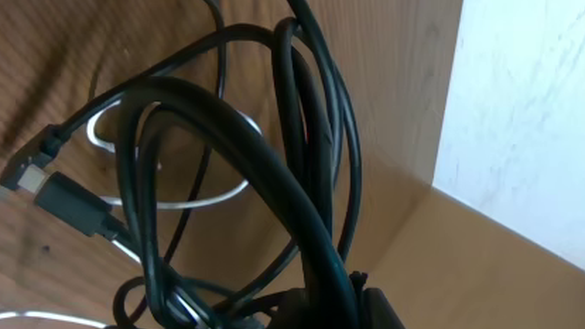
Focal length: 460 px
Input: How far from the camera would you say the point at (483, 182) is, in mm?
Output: 880mm
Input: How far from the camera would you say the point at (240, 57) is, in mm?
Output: 293mm
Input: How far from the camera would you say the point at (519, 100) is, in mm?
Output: 653mm
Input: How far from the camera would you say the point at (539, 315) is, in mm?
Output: 837mm
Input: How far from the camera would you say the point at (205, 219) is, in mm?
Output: 357mm
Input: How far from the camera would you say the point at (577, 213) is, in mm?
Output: 767mm
